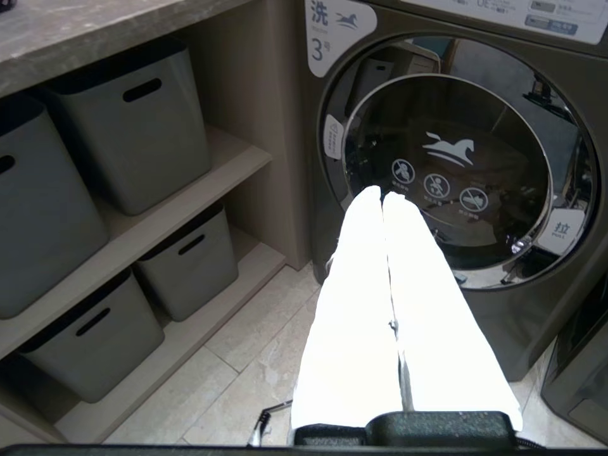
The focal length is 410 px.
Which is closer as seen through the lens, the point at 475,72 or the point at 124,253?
the point at 475,72

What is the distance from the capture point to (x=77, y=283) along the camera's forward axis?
818 mm

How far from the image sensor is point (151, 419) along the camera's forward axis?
1066 millimetres

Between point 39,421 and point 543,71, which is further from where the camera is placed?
point 39,421

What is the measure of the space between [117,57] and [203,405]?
82.1cm

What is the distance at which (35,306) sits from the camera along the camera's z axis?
787 mm

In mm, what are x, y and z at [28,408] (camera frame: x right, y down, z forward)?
(-586, 386, 939)

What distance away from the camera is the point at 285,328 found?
4.033 ft

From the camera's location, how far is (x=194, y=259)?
1.099 m

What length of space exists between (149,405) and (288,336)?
15.48 inches

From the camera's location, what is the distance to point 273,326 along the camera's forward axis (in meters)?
1.237

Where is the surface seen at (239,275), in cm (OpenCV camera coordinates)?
(-20.0, 14.6, 131.3)

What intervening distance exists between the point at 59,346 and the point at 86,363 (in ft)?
0.344

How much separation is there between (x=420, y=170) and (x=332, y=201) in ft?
0.890

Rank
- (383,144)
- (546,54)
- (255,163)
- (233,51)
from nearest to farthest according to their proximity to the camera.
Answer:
(546,54)
(383,144)
(233,51)
(255,163)

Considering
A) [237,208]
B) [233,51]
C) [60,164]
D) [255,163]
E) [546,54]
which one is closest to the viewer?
[546,54]

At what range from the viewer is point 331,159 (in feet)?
3.021

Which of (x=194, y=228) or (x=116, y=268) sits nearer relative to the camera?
(x=116, y=268)

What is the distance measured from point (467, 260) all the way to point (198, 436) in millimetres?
760

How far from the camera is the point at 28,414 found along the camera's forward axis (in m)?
0.887

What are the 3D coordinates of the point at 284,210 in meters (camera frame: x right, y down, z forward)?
(-0.054, -0.050, 1.197)

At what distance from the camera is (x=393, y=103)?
2.439ft

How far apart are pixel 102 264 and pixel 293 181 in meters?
0.479
